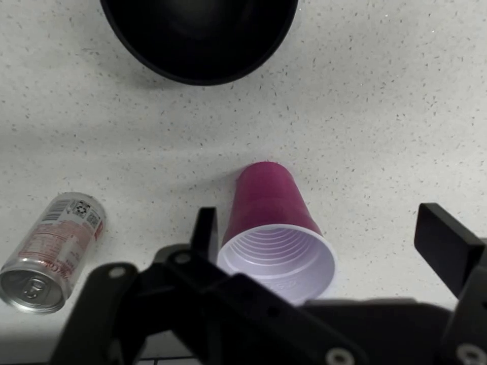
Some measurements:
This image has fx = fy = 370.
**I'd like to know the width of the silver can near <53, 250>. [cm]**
About 5.3 cm.

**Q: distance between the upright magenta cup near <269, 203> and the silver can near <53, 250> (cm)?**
Best guess: 18.1 cm.

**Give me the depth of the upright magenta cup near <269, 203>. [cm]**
Estimated at 28.1 cm.

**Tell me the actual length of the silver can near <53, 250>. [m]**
Best guess, 0.113 m.

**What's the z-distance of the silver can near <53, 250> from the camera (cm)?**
Looks like 30.4 cm.

